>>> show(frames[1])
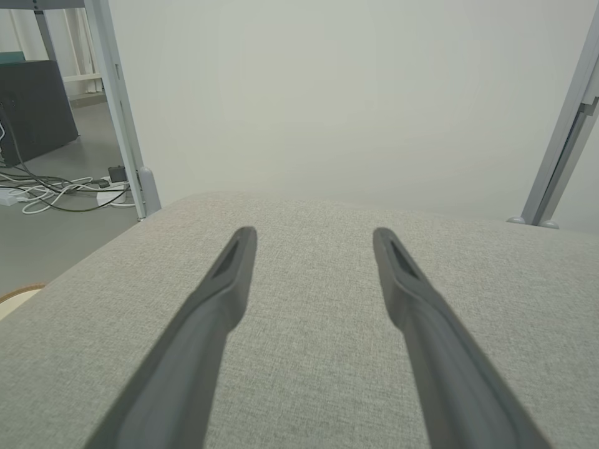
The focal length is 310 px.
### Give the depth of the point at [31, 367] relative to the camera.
22.4cm

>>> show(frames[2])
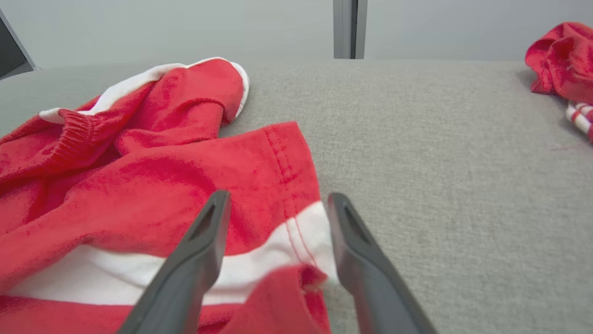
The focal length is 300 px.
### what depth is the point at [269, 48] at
69.5cm

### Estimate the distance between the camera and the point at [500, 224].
15.8cm

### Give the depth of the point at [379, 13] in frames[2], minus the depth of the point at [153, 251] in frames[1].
25.9cm

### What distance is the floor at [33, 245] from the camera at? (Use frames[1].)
109.4cm

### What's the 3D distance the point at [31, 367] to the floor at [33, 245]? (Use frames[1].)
112.6cm

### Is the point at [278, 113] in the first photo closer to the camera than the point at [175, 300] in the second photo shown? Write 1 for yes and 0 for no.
0

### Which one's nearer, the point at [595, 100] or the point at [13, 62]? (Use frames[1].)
the point at [595, 100]

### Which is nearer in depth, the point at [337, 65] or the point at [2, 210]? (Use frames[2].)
the point at [2, 210]

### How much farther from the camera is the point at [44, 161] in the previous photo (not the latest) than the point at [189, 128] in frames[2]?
151.2cm

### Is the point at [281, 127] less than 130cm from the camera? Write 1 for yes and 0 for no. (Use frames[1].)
1

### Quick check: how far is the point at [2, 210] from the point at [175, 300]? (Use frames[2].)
16.9cm

